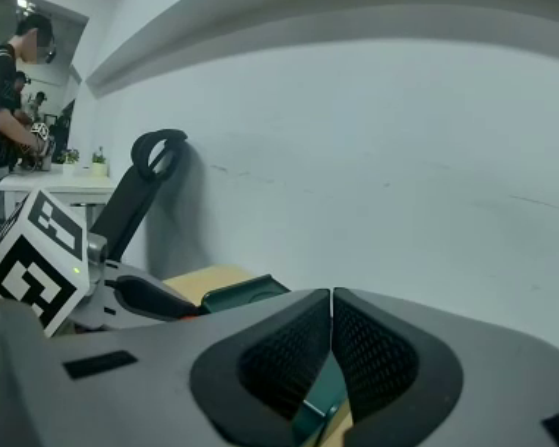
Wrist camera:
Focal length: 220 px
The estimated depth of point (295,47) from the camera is 432 millimetres.
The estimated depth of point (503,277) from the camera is 258 millimetres.
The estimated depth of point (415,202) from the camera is 334 millimetres.
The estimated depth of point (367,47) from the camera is 333 millimetres.
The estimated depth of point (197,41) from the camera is 674 millimetres.
